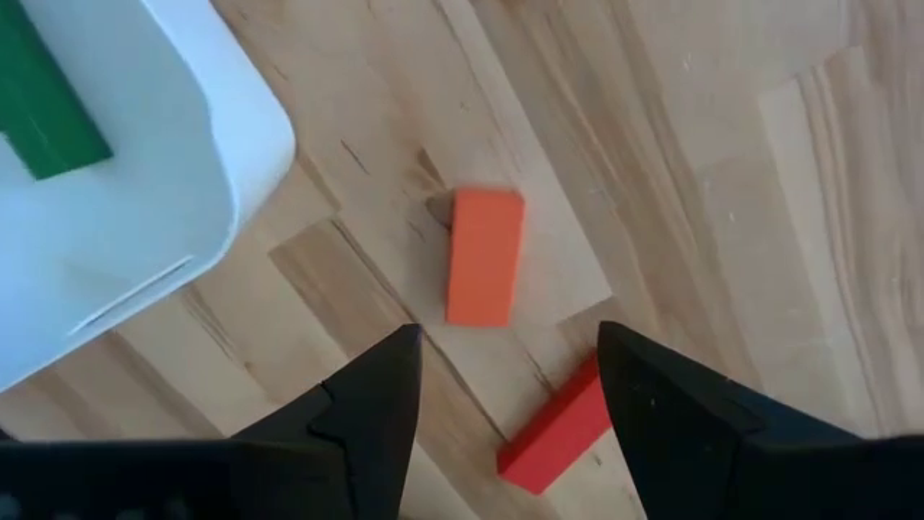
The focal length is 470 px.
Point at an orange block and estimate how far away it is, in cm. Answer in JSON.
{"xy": [488, 210], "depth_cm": 19.6}
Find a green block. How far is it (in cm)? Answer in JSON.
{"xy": [46, 123], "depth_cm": 17.1}
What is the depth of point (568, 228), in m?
0.22
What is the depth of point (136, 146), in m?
0.19
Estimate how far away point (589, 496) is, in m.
0.29
